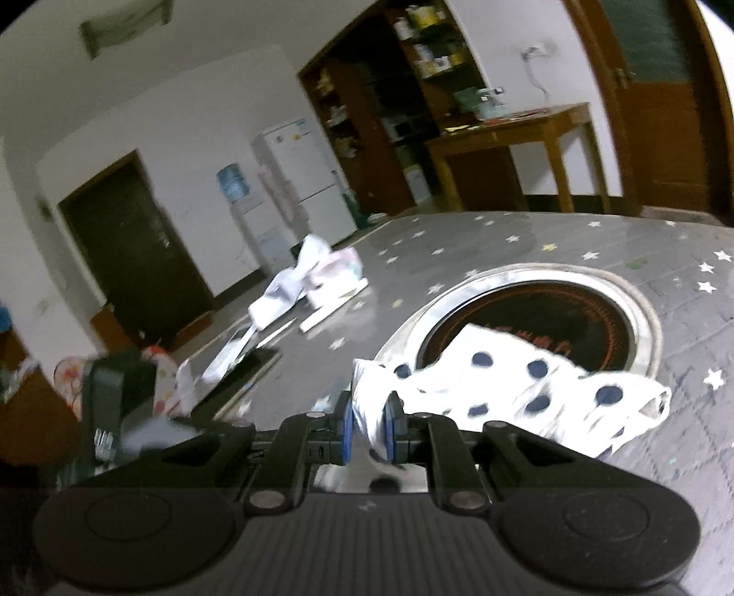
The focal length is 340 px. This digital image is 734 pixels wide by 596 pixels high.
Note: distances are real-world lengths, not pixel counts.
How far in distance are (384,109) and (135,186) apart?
2934 millimetres

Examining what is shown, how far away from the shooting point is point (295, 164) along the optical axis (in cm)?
316.0

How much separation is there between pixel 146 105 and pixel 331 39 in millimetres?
2118

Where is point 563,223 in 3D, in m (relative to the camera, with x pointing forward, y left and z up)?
(0.500, -0.337, 0.163)

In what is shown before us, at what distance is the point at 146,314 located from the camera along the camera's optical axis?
3146mm

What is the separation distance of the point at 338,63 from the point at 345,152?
3.664 ft

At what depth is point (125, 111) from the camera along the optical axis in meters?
2.49

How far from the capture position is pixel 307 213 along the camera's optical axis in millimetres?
3342

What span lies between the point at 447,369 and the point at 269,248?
3520 millimetres

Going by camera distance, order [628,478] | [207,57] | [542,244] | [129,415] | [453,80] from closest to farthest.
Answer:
1. [628,478]
2. [129,415]
3. [542,244]
4. [453,80]
5. [207,57]

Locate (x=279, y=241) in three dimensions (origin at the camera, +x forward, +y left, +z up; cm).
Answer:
(362.7, 95.3, 85.4)

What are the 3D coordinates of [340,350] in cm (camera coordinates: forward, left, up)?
(45.7, 3.4, -4.2)

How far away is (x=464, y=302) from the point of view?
1.433ft

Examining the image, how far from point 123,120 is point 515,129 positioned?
3.76 m

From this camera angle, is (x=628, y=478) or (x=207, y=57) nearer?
(x=628, y=478)

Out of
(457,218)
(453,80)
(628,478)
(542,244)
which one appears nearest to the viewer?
(628,478)

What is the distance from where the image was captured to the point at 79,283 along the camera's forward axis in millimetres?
2568

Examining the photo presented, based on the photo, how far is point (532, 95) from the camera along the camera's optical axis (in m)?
1.69

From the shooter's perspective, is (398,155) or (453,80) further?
(398,155)

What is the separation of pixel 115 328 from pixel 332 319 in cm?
321.3

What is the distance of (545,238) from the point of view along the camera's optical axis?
1.584ft

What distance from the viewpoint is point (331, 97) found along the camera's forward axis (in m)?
3.40

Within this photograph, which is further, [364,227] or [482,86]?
[364,227]
